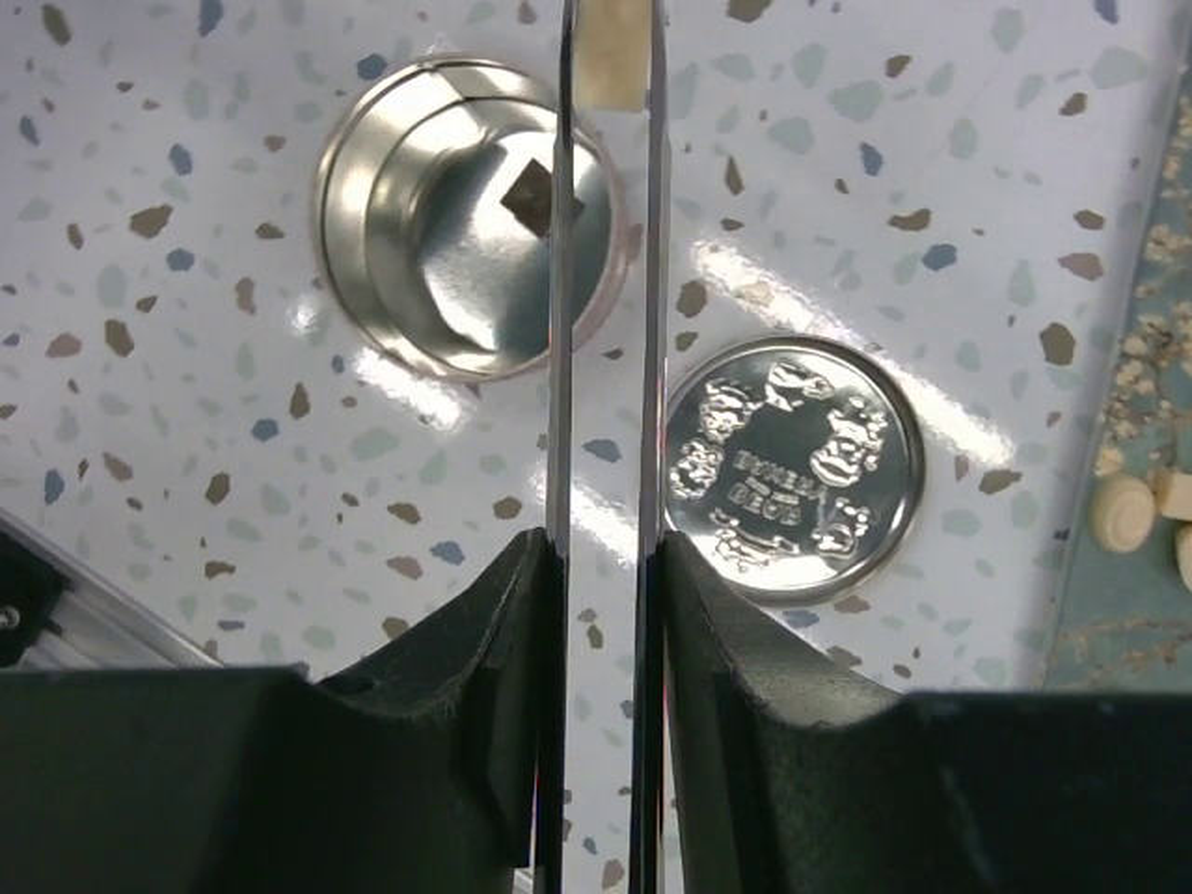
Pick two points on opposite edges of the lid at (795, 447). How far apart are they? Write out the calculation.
Actual size: about 13.5 cm
Edge pixels: (795, 338), (795, 600)
Apparent size = 600 - 338 = 262 px
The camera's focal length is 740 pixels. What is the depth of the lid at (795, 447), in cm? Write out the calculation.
Distance = focal length * actual size / apparent size = 740 * 13.5 / 262 = 38.1 cm
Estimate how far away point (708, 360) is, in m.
0.37
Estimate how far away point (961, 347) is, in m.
0.35
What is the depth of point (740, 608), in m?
0.10
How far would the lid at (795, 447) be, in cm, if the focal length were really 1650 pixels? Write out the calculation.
Distance = focal length * actual size / apparent size = 1650 * 13.5 / 262 = 85.0 cm
